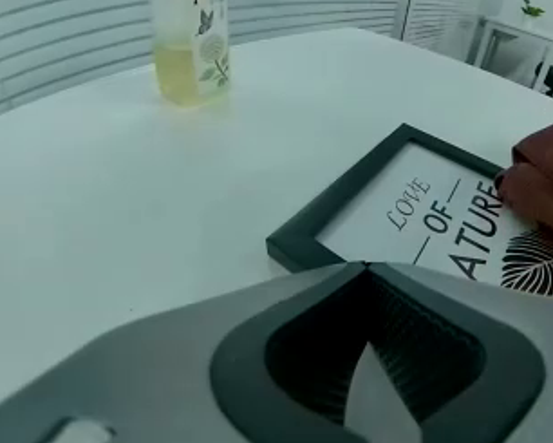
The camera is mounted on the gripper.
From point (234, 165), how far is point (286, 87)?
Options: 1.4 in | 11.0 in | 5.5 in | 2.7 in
5.5 in
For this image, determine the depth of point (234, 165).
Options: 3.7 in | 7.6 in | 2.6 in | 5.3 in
7.6 in
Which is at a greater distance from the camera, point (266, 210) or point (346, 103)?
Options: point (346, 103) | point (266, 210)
point (346, 103)
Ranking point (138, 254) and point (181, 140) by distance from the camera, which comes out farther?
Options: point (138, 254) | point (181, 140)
point (181, 140)
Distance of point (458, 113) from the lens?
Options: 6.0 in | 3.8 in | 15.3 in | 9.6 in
9.6 in
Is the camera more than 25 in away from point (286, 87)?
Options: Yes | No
No
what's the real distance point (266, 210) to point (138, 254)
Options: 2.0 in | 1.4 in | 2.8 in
2.8 in
